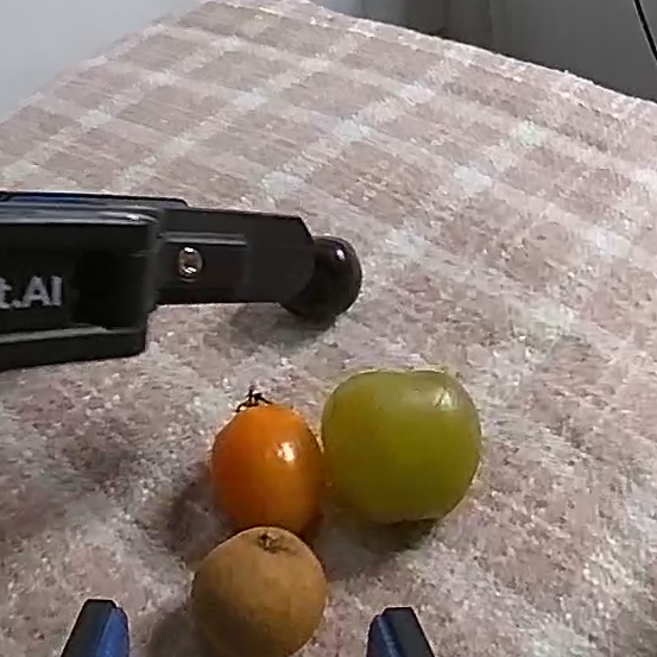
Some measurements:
Of the tiny orange at (265, 463) and the small brown fruit at (258, 598), the one in front from the camera's view is the small brown fruit.
The true width of the small brown fruit at (258, 598) is 25 millimeters.
The green fruit at (397, 431) is roughly 32 millimeters across.
